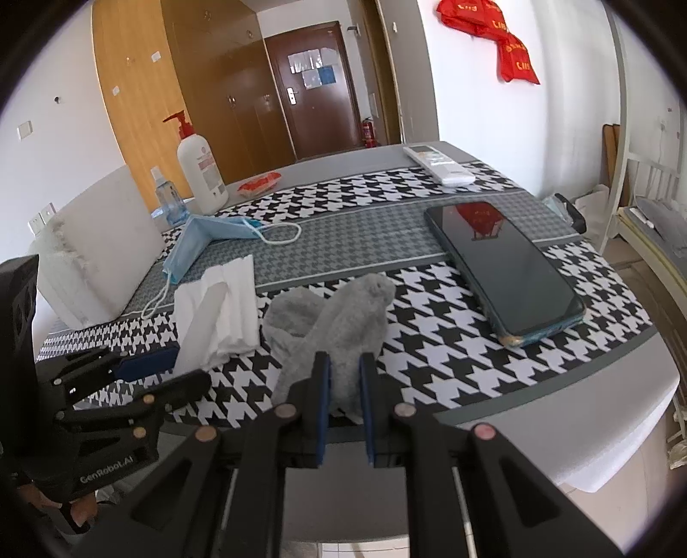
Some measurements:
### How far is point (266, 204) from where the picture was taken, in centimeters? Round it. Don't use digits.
thirty-seven centimetres

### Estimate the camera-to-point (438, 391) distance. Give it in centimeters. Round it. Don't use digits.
thirteen centimetres

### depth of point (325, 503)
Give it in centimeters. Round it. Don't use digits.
ten centimetres

